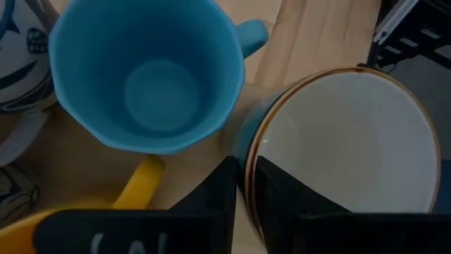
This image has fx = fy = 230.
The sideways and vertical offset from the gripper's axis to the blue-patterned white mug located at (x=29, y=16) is 98 mm to the left and 68 mm up.
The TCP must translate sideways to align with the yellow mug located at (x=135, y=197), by 56 mm to the left.
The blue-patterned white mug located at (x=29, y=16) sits 120 mm from the gripper's fingertips.
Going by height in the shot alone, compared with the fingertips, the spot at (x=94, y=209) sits lower.
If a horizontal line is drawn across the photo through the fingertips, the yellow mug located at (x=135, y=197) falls below it.
